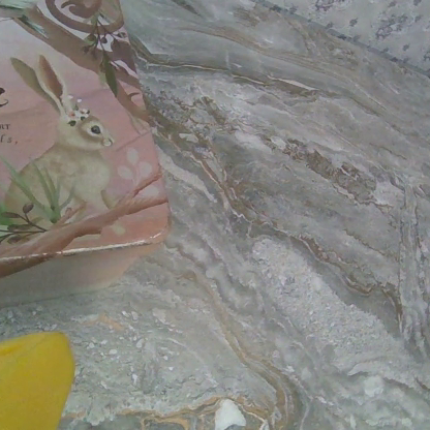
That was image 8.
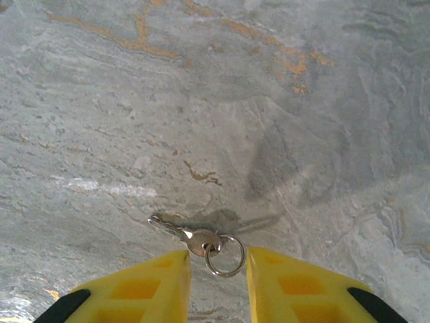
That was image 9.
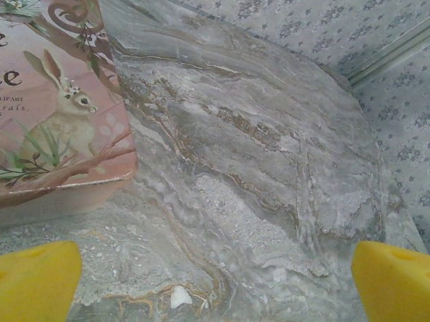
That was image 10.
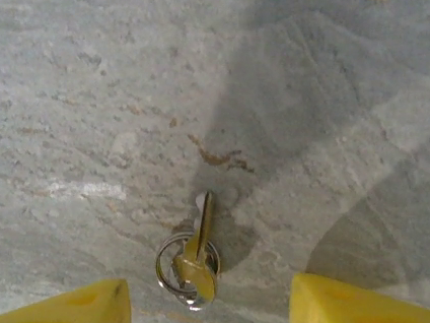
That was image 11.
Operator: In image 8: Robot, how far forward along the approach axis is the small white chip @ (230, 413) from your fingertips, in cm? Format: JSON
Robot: {"answer_cm": 9.9}
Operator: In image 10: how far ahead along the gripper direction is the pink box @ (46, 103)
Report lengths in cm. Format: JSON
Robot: {"answer_cm": 9.2}
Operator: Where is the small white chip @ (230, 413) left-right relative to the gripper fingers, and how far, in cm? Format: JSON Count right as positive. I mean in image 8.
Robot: {"right_cm": -2.1}
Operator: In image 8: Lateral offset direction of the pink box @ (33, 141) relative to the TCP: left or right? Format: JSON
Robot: {"answer": "left"}
